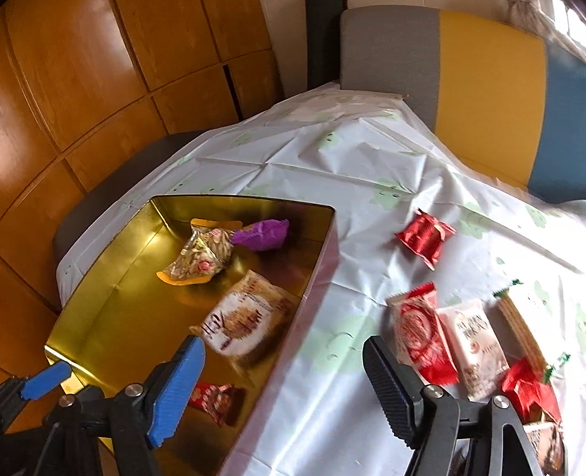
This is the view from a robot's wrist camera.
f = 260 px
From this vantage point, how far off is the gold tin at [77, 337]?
Maybe 22.4cm.

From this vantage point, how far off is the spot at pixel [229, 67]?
Maybe 96.6cm.

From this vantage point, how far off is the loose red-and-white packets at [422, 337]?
Maybe 16.8cm.

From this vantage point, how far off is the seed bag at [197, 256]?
Maybe 25.6cm.

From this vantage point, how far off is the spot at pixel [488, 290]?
Maybe 19.8cm.

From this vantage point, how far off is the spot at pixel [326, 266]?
Maybe 20.8cm.

